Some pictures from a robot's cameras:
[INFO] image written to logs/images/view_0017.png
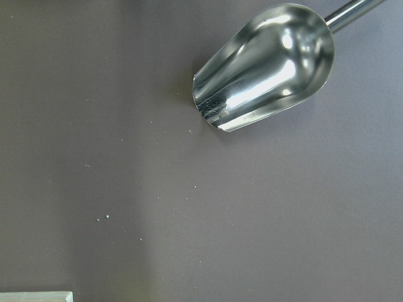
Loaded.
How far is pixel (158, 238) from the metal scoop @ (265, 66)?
22.1 centimetres

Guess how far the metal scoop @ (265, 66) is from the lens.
30.0 centimetres

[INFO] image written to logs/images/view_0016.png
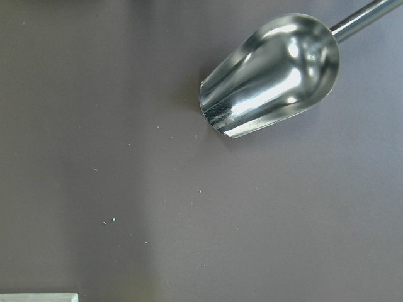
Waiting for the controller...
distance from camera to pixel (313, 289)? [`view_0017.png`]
34.7 centimetres

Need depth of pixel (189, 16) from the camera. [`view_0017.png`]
31.8 centimetres

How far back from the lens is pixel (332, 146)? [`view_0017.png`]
33.8 centimetres

